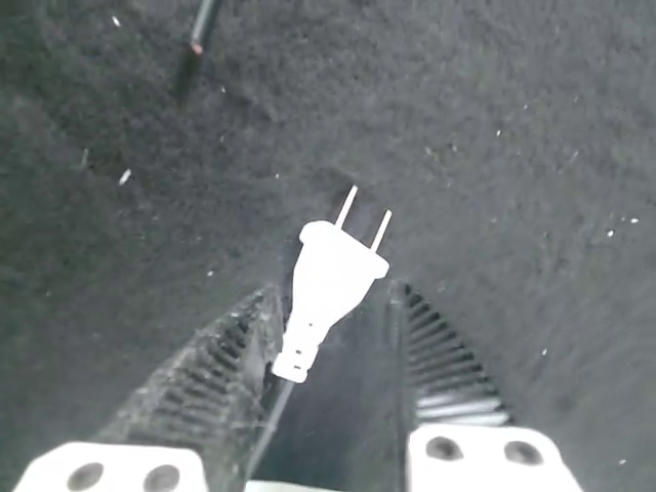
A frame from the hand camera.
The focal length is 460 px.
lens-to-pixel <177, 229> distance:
12.2 centimetres
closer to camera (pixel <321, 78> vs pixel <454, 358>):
Pixel <454, 358>
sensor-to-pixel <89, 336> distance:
12.0 centimetres
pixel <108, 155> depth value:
11.6 centimetres
